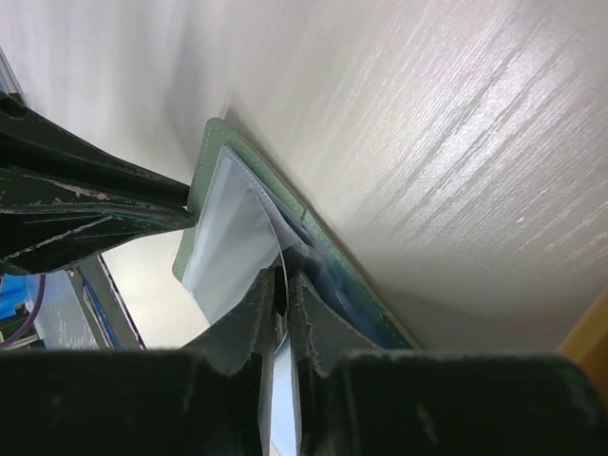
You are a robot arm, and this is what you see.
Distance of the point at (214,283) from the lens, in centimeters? 19.5 cm
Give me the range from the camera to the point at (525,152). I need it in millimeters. 90 mm
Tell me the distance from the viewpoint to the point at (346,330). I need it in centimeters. 8.9 cm
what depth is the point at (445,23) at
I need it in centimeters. 9.6 cm
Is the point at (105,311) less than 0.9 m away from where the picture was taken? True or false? true
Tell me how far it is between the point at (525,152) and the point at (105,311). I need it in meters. 0.374 m
